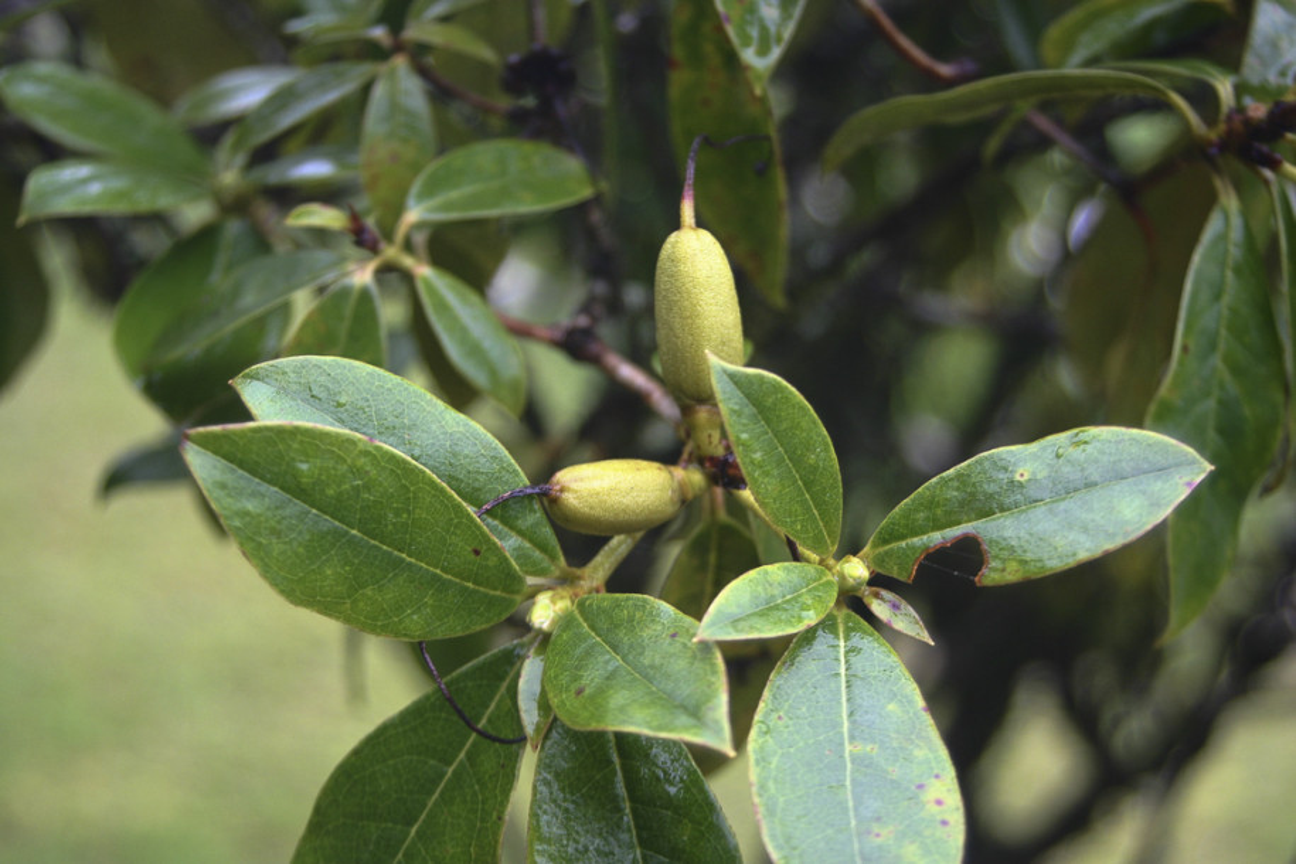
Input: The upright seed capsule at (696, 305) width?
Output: The upright seed capsule at (696, 305) is roughly 1.0 cm across.
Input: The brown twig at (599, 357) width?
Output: The brown twig at (599, 357) is roughly 0.4 cm across.
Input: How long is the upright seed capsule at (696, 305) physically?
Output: The length of the upright seed capsule at (696, 305) is about 3.4 cm.
